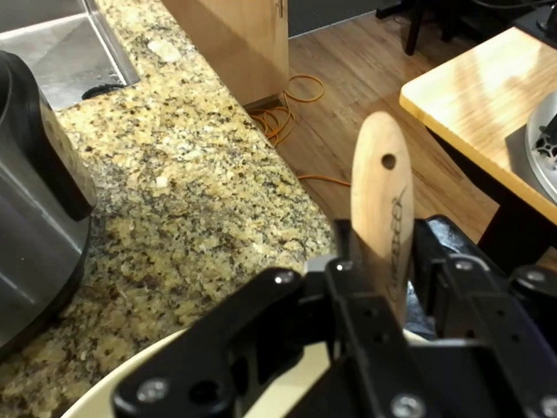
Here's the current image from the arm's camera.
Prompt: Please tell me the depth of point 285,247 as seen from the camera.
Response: 0.416 meters

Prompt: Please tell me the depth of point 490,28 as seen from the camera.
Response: 1.972 meters

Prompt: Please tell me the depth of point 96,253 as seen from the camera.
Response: 0.421 meters

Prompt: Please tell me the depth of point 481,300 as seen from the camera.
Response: 0.099 meters

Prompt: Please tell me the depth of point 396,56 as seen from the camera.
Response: 2.041 meters

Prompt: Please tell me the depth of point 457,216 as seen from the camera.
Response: 1.465 meters

